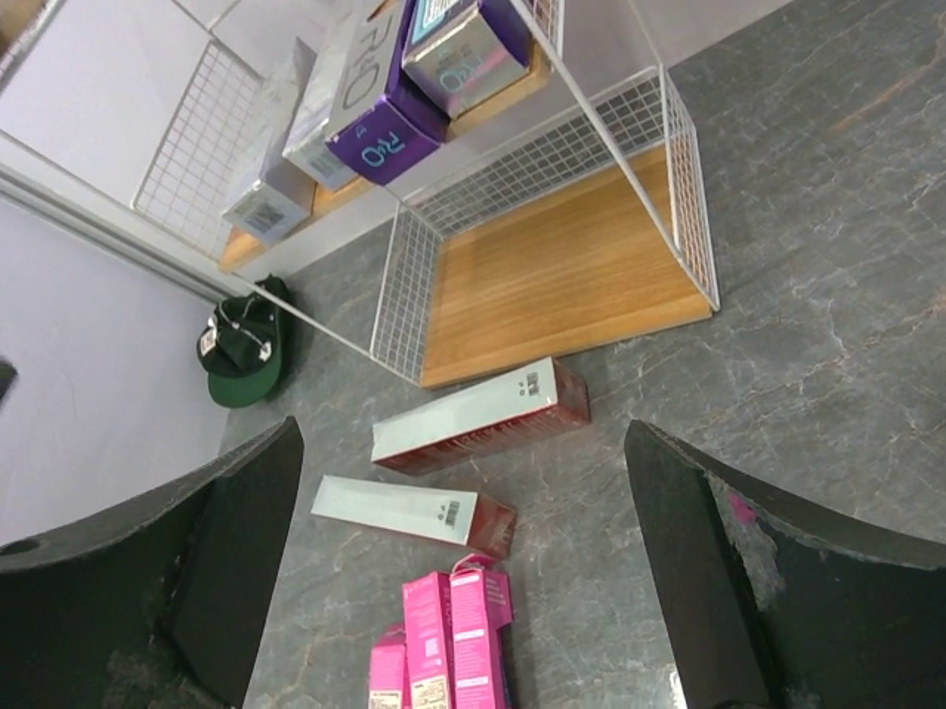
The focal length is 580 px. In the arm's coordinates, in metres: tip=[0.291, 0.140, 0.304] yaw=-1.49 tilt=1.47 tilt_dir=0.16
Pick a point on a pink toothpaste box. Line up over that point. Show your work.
Pink toothpaste box: pixel (424, 594)
Where the gripper would land: (769, 598)
Offset right in the image: about -0.244 m
Offset up in the image: about 0.029 m
Image right, in the arm's axes = (cos(yaw), sin(yaw)) = (cos(-1.49), sin(-1.49)) = (0.081, -0.997)
Image up, in the arm's axes = (-sin(yaw), cos(yaw)) = (0.997, 0.081)
Move = offset right * image right + offset up * image up = -0.244 * (0.081, -0.997) + 0.029 * (0.997, 0.081) = (0.009, 0.246) m
Goal = tip + move = (0.291, 0.140) + (0.009, 0.246) = (0.300, 0.386) m
Length of the move = sqrt(0.009^2 + 0.246^2) = 0.246 m
Lined up already (within 0.02 m)? 0.246 >= 0.02, so no
